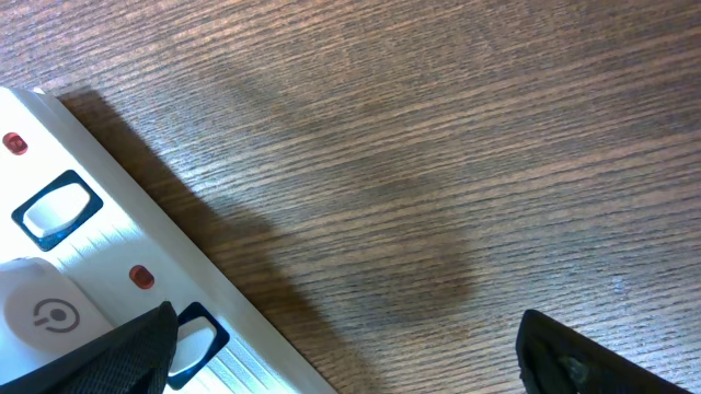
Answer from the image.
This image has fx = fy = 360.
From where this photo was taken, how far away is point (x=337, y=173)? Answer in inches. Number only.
4.6
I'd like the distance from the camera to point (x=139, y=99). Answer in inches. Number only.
4.7
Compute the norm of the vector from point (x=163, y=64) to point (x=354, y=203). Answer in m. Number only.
0.079
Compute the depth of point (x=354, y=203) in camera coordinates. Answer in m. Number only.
0.116
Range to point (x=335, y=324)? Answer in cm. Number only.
11.9
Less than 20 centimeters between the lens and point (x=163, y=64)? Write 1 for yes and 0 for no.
1
